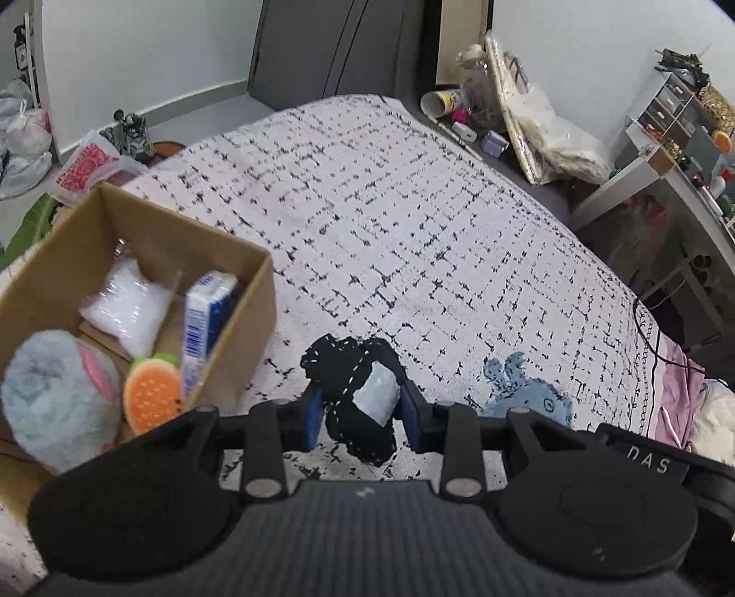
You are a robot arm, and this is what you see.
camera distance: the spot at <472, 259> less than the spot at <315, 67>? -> Yes.
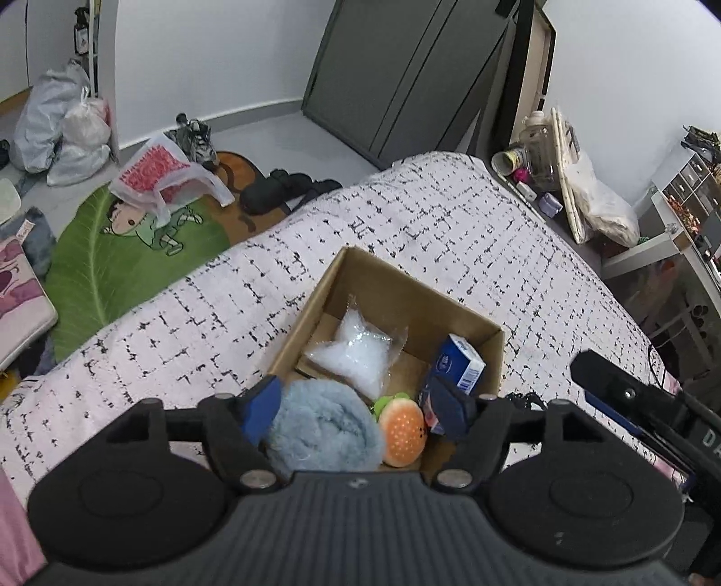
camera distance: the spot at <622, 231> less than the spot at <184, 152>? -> Yes.
